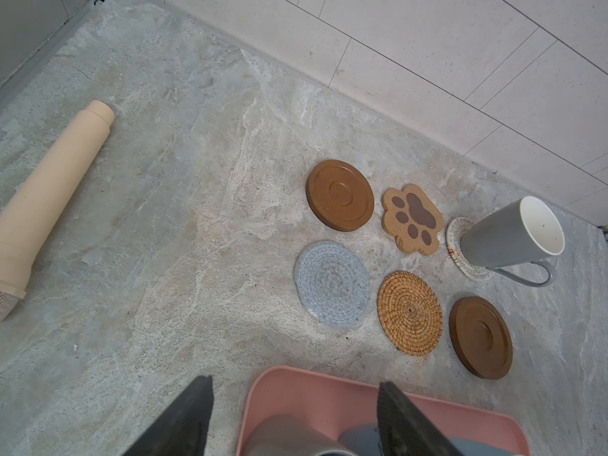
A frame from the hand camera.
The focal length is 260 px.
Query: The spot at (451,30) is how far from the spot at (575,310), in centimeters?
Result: 52.9 centimeters
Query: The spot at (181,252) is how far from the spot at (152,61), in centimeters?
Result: 27.4 centimeters
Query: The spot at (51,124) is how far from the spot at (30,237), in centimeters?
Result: 14.6 centimeters
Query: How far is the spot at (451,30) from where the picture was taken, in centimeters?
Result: 41.8 centimeters
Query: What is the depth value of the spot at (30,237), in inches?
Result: 8.5 inches
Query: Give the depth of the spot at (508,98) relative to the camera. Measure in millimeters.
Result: 481 millimeters
